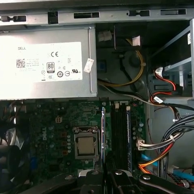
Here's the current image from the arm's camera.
Please tell me the depth of the point at [107, 167] as seen from the camera. No need to be exact.
Answer: ~122 mm
Estimate the camera's range to the CPU socket at [85, 146]. No need to be exact.
Answer: ~314 mm
From this vantage point, how far off is the power supply box at [37, 64]? No need to be exact.
Answer: ~178 mm
For this image, determine the depth of the point at [34, 25]. No need to be exact.
Answer: ~171 mm
Which is farther away in this picture, the point at [126, 156] or the point at [0, 80]?
Answer: the point at [126, 156]
